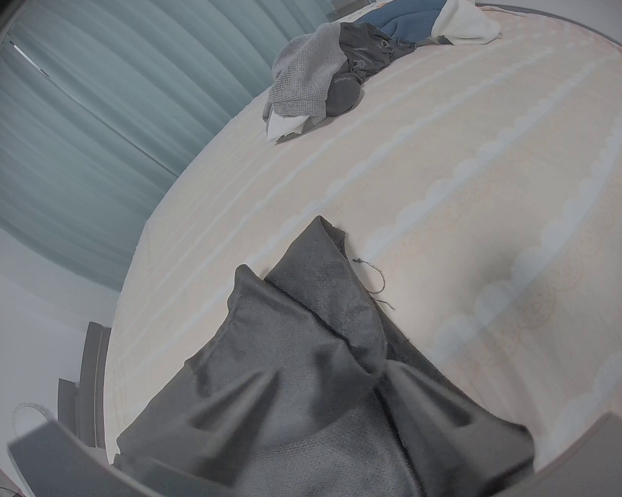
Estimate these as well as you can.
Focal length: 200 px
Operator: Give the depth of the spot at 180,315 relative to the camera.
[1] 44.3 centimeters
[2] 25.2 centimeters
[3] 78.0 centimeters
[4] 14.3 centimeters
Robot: [2] 25.2 centimeters
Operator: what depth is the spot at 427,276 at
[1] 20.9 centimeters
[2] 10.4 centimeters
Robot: [2] 10.4 centimeters
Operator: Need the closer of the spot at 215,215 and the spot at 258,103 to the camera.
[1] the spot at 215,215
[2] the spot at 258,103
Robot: [1] the spot at 215,215
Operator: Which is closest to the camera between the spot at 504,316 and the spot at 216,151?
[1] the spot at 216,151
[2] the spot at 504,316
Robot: [2] the spot at 504,316
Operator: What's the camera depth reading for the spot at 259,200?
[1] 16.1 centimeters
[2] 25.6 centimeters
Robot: [2] 25.6 centimeters
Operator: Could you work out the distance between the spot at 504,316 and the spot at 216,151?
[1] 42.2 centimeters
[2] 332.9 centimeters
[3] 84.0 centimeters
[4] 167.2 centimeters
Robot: [3] 84.0 centimeters
